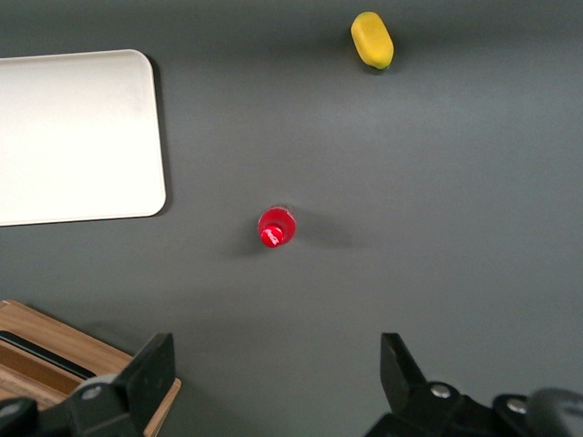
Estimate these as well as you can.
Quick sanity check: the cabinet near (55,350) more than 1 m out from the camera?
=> no
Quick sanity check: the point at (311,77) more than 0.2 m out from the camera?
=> yes
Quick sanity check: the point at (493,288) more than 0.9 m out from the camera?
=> no
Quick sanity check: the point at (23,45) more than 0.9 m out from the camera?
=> no
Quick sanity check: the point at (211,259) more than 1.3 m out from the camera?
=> no
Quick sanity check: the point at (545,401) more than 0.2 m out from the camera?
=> no
